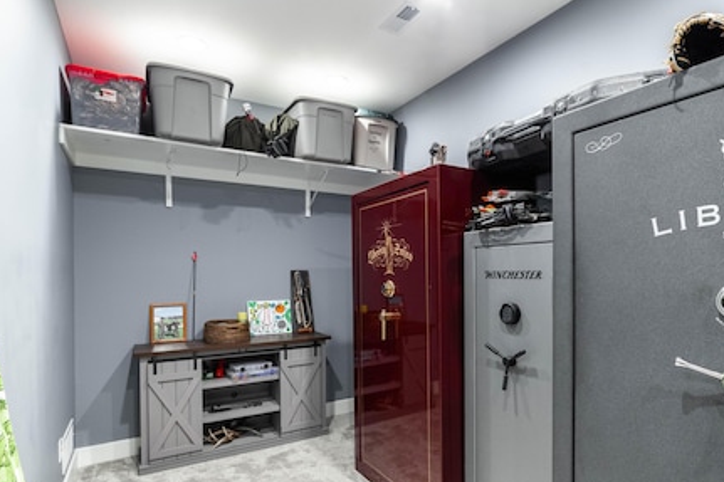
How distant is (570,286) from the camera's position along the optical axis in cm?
125

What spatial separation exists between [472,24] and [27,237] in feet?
8.04

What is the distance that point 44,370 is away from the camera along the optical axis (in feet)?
6.83

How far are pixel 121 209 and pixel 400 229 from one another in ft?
6.99

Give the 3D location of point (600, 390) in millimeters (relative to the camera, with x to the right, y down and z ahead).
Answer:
(677, 425, 1148)

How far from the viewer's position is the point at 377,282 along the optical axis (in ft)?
8.90

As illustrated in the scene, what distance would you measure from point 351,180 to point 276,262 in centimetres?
96

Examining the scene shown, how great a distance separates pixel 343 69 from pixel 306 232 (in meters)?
1.39

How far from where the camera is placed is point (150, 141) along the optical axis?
2904 millimetres

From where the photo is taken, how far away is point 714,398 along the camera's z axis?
0.91 m

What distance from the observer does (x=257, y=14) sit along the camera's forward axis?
8.49 feet

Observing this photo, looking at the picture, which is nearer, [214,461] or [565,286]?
[565,286]

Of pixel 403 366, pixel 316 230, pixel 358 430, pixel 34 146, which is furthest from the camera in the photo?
pixel 316 230

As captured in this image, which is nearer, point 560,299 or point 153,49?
point 560,299

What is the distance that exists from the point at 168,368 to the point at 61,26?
2.15 m

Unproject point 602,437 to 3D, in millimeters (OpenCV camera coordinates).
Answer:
(678, 555, 1132)

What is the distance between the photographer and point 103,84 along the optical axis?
9.14 feet

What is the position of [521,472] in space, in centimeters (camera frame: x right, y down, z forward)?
(71, 103, 180)

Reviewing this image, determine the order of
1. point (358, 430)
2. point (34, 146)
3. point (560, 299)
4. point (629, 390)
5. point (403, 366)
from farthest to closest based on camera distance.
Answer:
point (358, 430)
point (403, 366)
point (34, 146)
point (560, 299)
point (629, 390)

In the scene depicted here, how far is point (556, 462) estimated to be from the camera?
124 centimetres

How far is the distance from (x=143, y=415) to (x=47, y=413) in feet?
2.77

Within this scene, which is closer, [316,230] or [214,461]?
[214,461]

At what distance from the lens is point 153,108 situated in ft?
9.41
